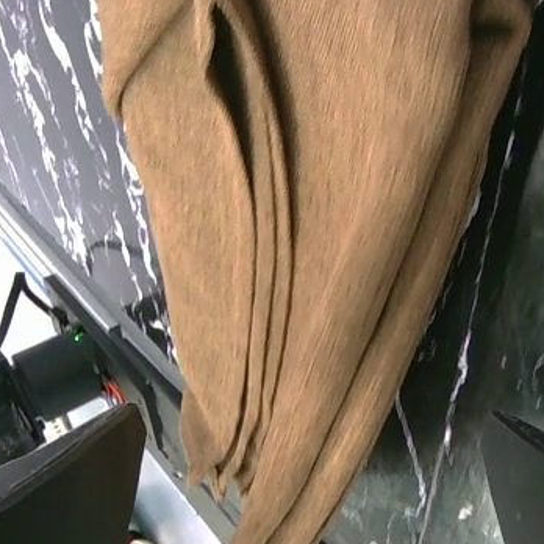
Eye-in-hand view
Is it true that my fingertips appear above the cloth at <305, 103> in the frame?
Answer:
No.
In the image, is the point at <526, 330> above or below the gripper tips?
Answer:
The point at <526, 330> appears above the gripper tips in the image.
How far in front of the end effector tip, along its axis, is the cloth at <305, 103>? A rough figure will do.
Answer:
Looks like 0.06 m.
